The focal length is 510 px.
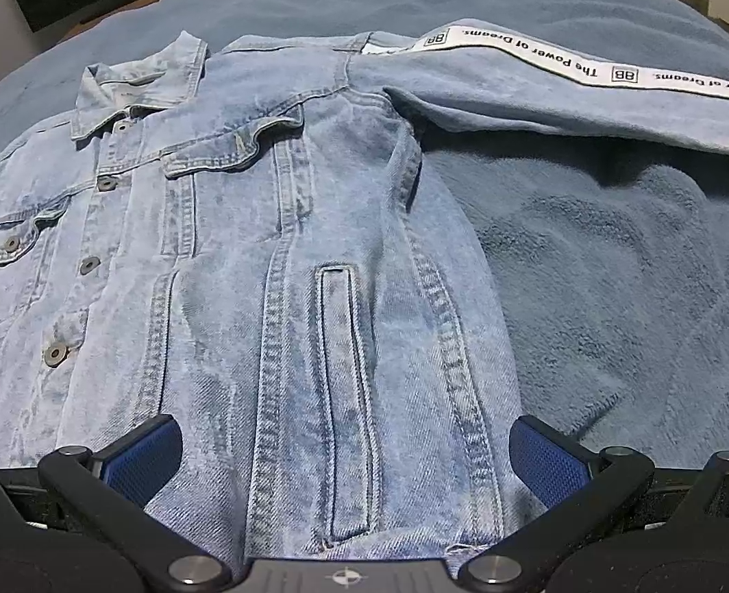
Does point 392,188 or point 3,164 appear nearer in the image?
point 392,188

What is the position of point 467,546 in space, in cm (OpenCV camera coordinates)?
(3.8, 9.0, 16.6)

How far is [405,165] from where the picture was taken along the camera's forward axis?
1.116 ft

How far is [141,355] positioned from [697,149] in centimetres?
38.7

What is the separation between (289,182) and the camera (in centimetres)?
38.5

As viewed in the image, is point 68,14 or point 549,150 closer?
point 549,150

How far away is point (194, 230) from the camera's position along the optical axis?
375 mm

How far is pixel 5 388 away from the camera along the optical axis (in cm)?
28.7

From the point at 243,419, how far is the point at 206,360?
0.041 meters

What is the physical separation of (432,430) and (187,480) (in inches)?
4.31

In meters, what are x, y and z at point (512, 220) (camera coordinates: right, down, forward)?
(0.094, -0.048, 0.312)

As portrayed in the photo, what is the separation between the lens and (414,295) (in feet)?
0.864

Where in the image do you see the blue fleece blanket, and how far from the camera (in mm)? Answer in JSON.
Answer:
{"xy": [686, 315], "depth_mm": 255}

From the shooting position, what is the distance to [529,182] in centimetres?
33.8

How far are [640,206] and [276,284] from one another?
0.247 metres

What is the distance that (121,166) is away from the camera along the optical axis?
0.444m

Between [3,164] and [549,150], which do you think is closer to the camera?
[549,150]

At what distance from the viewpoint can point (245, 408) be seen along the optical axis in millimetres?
231
